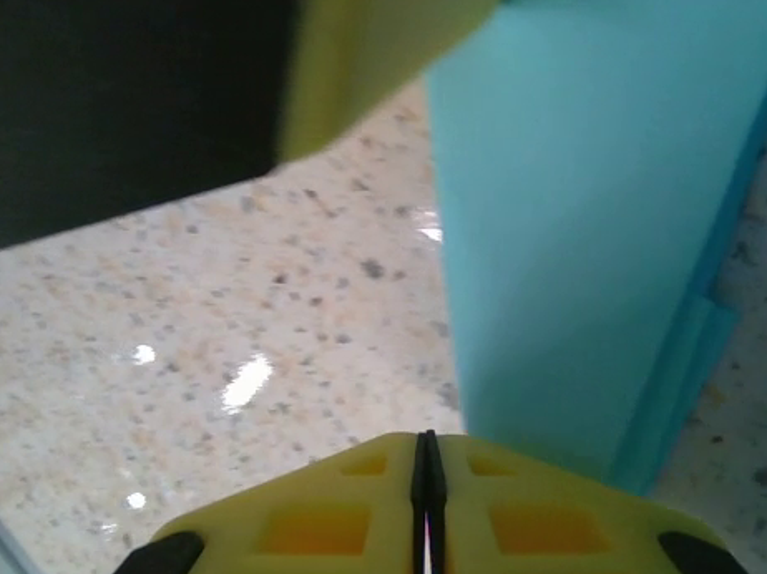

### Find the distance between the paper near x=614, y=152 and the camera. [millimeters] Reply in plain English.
About 81 mm.

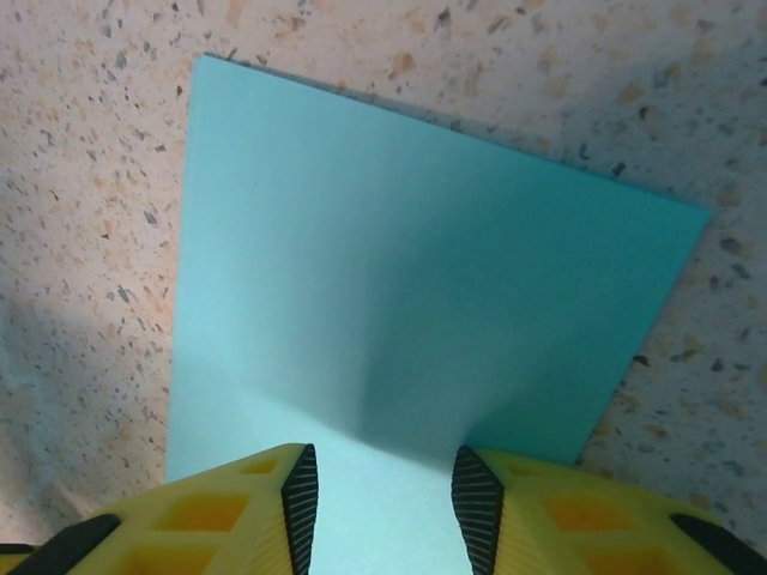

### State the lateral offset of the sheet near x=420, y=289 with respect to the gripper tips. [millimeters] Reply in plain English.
It's 5 mm to the right.

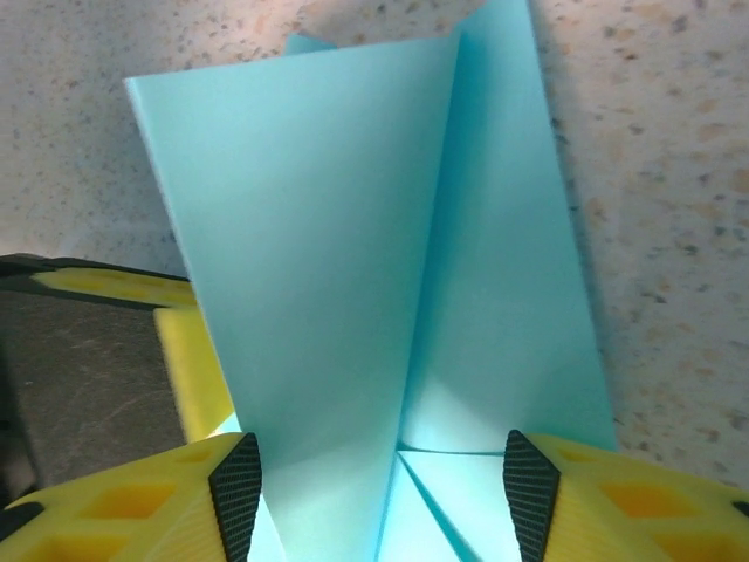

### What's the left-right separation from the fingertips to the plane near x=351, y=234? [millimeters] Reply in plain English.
7 mm to the left, approximately.

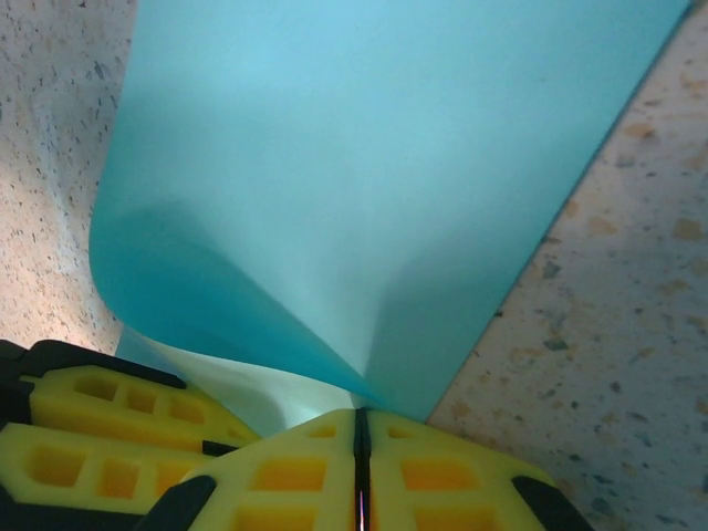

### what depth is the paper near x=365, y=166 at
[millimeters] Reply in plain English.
About 76 mm.

